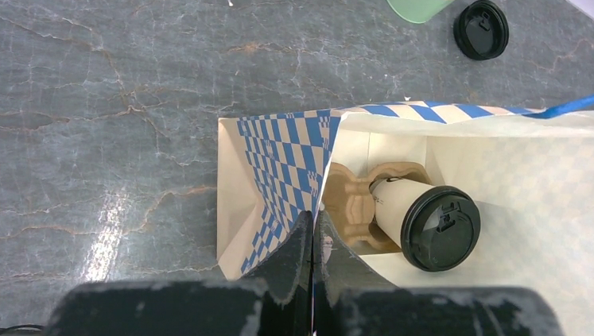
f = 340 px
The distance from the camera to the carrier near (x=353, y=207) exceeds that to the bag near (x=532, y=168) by 7.7 cm.
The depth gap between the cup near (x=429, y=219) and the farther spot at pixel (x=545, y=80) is 29.9 cm.
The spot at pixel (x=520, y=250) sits 31.0 cm from the camera.
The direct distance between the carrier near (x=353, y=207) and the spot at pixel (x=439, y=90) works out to 26.5 cm.
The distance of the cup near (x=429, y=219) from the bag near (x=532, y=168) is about 10.5 cm.
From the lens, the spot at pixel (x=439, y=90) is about 51.8 cm away.
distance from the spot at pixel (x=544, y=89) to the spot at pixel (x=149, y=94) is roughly 66.7 cm
